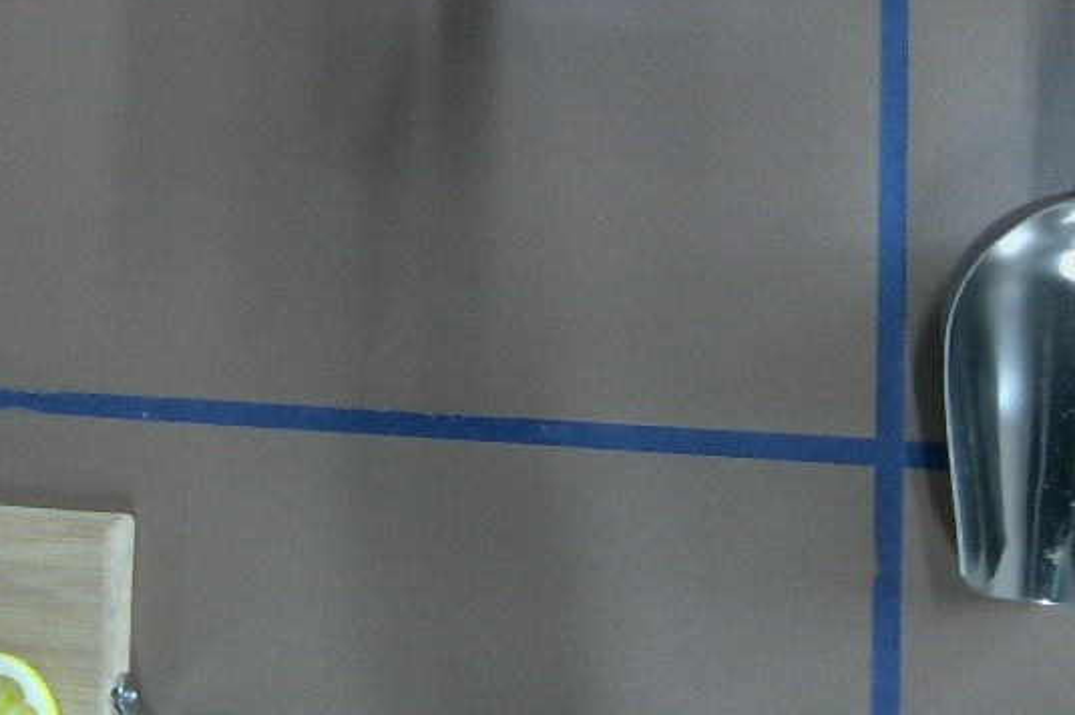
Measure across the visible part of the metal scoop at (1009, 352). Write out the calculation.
Physical size ≈ 13.4 cm
Endpoints: (1009, 215), (1009, 597)
Size in pixels = 597 - 215 = 382 px
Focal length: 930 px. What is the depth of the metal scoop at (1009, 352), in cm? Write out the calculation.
Depth = focal length * physical size / size in pixels = 930 * 13.4 / 382 = 32.6 cm
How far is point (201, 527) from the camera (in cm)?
37.6
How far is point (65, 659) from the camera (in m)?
0.363
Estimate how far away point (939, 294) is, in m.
0.343
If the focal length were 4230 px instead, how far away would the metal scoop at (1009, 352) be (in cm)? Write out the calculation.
Depth = focal length * physical size / size in pixels = 4230 * 13.4 / 382 = 148.4 cm
